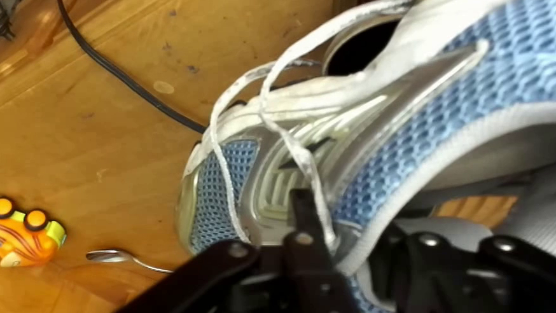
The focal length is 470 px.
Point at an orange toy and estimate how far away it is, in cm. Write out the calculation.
Location: (12, 232)
Opposite edges: (1, 266), (21, 210)
Apparent span = √((21 − 1)² + (266 − 210)²) = 59 px
True span ≈ 7.6 cm
Distance from the camera = focal length × true span ÷ apparent span = 470 × 7.6 ÷ 59 = 60.5 cm
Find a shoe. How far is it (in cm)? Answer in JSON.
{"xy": [543, 35], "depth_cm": 12.9}
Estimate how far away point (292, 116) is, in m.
0.184
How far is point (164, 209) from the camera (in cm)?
54.9
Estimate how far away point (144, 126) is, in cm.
42.7
